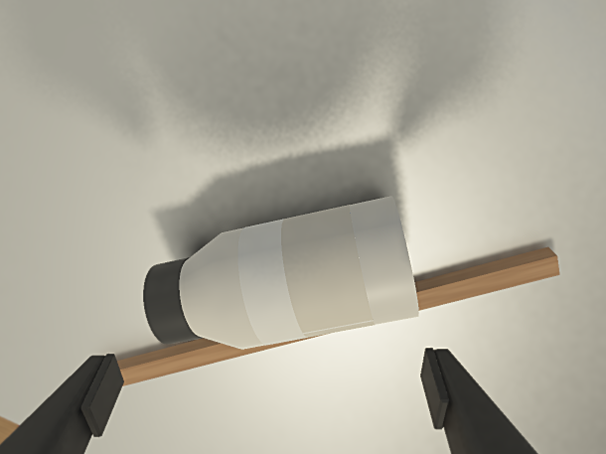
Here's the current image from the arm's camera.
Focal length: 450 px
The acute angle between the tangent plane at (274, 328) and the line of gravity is 75 deg.
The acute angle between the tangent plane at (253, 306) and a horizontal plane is 12 deg.
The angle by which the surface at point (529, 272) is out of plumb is 90 deg.
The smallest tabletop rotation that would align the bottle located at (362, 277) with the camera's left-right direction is 14 deg.
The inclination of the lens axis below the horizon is 66 deg.
